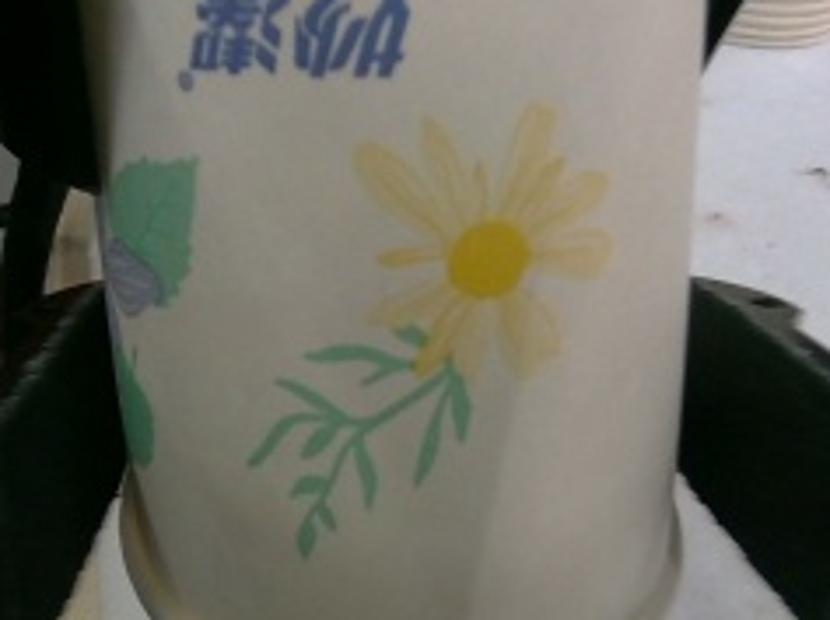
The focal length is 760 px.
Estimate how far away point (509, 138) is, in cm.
6.7
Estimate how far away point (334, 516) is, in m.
0.078
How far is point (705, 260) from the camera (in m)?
0.240
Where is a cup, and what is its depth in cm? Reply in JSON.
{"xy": [400, 113], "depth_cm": 6.6}
